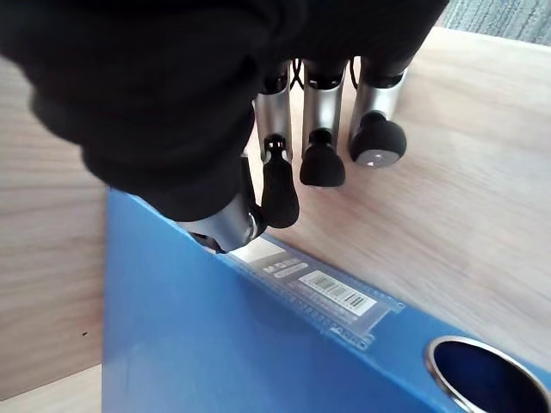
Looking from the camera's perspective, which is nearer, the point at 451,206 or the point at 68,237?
the point at 451,206

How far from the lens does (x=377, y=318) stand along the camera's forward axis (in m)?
0.123

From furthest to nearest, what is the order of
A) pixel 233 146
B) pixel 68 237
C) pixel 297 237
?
pixel 68 237
pixel 297 237
pixel 233 146

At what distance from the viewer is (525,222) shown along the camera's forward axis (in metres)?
0.110

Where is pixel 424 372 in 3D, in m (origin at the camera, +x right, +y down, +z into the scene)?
(0.057, 0.054, 0.095)

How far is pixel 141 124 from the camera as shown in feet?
0.174

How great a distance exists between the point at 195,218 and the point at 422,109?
0.394 feet

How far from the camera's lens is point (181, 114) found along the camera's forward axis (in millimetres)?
54

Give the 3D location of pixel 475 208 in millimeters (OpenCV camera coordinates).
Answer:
(95, -5, 121)

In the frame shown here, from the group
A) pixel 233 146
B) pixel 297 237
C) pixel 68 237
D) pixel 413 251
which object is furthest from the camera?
pixel 68 237

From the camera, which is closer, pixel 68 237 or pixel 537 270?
pixel 537 270

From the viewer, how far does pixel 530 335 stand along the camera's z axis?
111 millimetres

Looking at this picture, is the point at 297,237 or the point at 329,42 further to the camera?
the point at 297,237

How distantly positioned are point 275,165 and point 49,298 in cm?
28.4

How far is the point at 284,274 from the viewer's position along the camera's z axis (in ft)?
0.478

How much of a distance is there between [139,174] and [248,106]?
1.17 inches

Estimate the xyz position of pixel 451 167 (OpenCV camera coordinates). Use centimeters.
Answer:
(8.7, -2.4, 12.6)

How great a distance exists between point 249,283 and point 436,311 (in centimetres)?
9.4

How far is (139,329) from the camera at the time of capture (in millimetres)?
218

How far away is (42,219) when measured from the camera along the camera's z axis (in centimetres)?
24.9

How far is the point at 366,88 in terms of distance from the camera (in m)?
0.118
